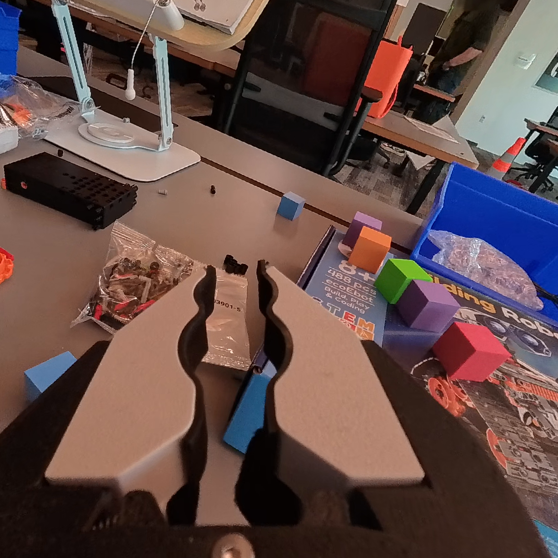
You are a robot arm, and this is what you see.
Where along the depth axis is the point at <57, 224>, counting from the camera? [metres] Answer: approximately 0.318 metres
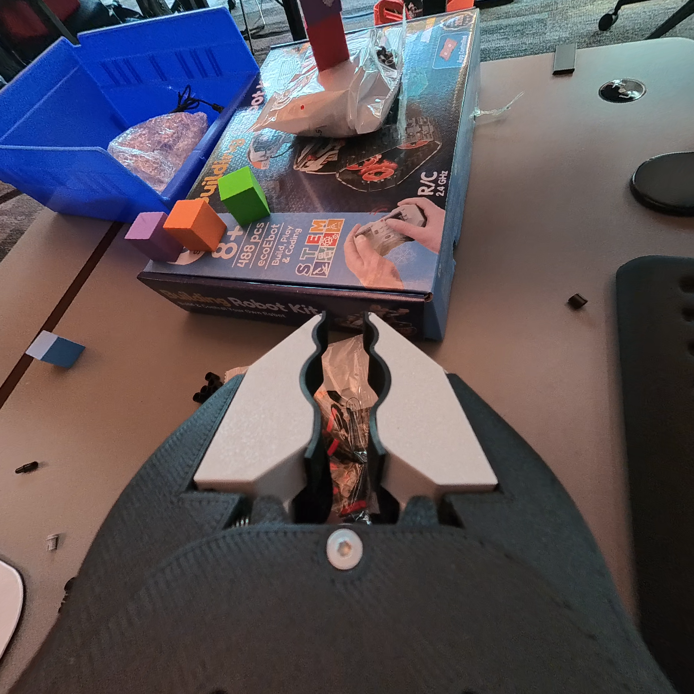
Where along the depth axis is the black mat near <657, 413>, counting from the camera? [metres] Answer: approximately 0.155 metres
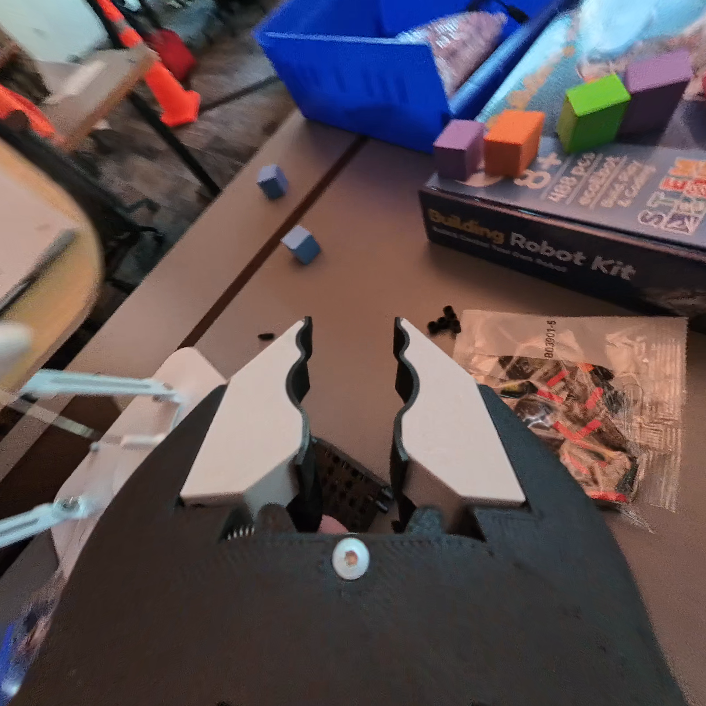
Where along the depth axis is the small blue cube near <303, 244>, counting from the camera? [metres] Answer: approximately 0.306 metres
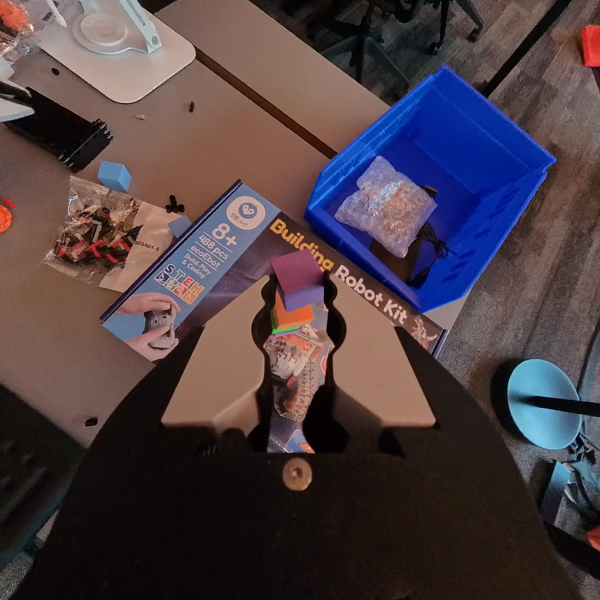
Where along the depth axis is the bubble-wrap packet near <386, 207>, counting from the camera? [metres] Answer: approximately 0.350 metres
